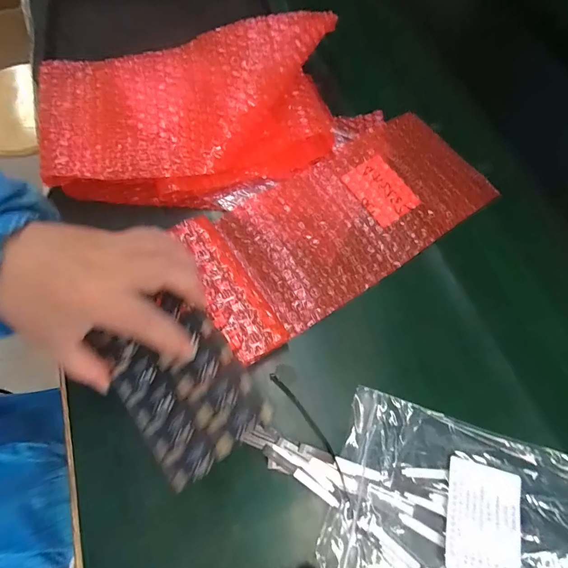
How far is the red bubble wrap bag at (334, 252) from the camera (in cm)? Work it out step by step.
Endpoints: (208, 307), (454, 150)
Actual size ≈ 28.9 cm
Apparent size = √((454 - 208)² + (307 - 150)²) = 292 px
Focal length ≈ 360 px
Distance = focal length · actual size / apparent size = 360 · 28.9 / 292 = 35.6 cm
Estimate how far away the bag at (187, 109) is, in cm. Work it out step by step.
Endpoints: (41, 169), (328, 109)
Actual size ≈ 28.8 cm
Apparent size = √((328 - 41)² + (169 - 109)²) = 293 px
Distance = focal length · actual size / apparent size = 360 · 28.8 / 293 = 35.4 cm
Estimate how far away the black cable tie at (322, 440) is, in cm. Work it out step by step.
Endpoints: (272, 373), (350, 500)
Actual size ≈ 11.4 cm
Apparent size = √((350 - 272)² + (500 - 373)²) = 149 px
Distance = focal length · actual size / apparent size = 360 · 11.4 / 149 = 27.5 cm
